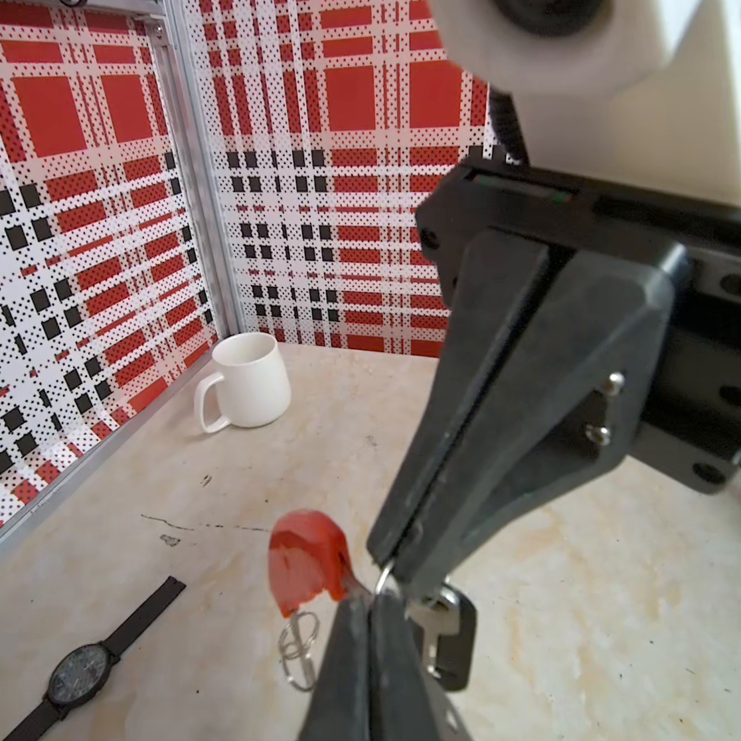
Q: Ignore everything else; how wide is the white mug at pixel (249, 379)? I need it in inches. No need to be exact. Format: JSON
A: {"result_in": 4}
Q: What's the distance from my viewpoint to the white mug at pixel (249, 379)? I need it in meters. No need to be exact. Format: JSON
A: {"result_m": 0.54}
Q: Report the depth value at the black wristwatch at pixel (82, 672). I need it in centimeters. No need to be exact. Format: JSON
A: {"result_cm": 33}
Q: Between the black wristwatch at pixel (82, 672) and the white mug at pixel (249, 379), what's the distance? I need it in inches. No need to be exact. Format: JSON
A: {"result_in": 12}
